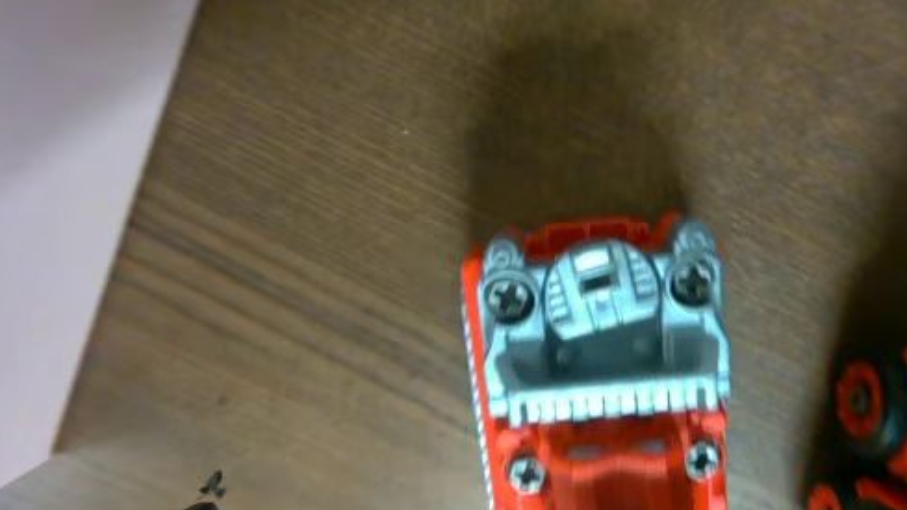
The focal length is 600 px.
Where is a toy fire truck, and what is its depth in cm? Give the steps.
Pixel: (594, 327)
Endpoints: (480, 444), (726, 426)
Size in the image = √((726 − 480)² + (444 − 426)²) = 247 px
True size ≈ 5.8 cm
Depth = focal length × true size / size in the image = 600 × 5.8 / 247 = 14.1 cm
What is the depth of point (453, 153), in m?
0.179
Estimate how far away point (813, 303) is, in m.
0.186
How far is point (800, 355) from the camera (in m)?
0.190
